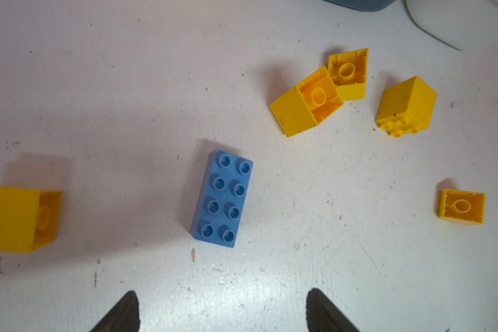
Operator: If arms enter from the left and right edges of the photo and the nearer arm always does the grasp, should the right arm take the dark teal container at pixel (363, 2)?
Robot: Yes
Operator: If the camera were rotated 180 degrees about its viewing axis, would the small yellow sloped plastic brick at pixel (13, 214) appear to the right of the gripper?
Robot: Yes
Operator: If you stood behind the camera looking the way it points, which hand would be on the side of the small yellow sloped plastic brick at pixel (13, 214): right or left?
Robot: Left
